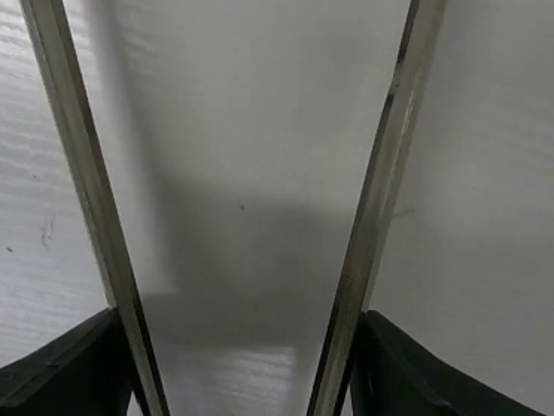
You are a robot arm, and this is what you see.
<question>At what distance from the camera does the spot at pixel 472,287 appear, in millimetres?</question>
<answer>about 157 mm</answer>
<question>Is the spot at pixel 481,173 more than 300 mm from where the picture was taken?</question>
<answer>nope</answer>
<question>What's the spatial distance between the spot at pixel 529,55 and the spot at pixel 206,179, in millimetres?</question>
<answer>about 83 mm</answer>
